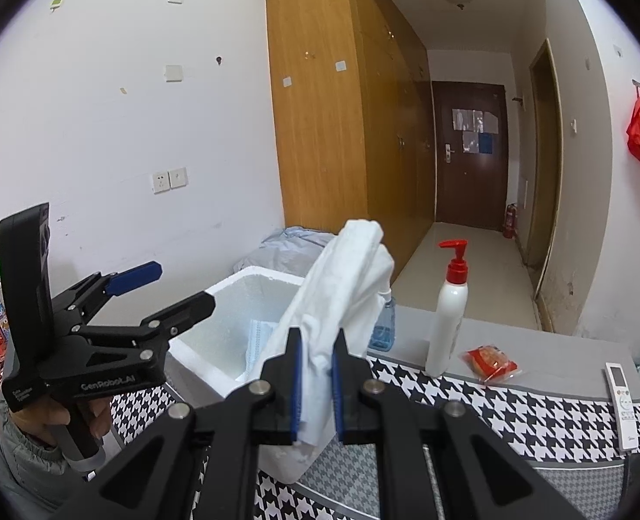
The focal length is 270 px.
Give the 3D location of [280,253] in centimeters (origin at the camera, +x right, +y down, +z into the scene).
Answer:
(-21.7, -3.5, 145.0)

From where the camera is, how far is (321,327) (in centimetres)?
10.7

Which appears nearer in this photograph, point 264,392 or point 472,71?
point 264,392

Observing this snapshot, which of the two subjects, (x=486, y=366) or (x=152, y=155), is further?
(x=152, y=155)

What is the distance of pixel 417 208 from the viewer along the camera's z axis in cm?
253.2

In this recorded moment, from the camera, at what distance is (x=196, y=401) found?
22.3 cm

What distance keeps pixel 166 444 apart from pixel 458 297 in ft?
1.061

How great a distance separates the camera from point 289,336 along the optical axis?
0.108 m

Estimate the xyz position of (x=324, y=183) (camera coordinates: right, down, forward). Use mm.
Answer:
(27, -440, 1487)

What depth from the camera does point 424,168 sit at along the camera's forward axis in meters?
2.667

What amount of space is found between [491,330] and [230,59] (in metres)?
1.626

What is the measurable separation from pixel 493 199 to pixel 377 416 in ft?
12.600

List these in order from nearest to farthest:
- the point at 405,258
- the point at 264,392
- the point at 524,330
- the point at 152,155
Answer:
the point at 264,392, the point at 524,330, the point at 152,155, the point at 405,258

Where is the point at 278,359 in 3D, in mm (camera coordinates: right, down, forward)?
(-16, 37, 94)

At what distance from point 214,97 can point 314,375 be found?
1431 millimetres

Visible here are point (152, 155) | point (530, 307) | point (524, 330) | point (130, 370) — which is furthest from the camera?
point (530, 307)

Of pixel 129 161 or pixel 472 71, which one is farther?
pixel 472 71

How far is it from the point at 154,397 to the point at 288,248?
120.8 centimetres

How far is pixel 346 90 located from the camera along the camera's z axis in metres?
1.187

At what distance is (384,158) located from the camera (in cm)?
153.4

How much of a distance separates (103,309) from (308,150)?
4.393 ft

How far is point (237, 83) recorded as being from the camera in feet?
3.888

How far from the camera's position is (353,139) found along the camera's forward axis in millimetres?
1285
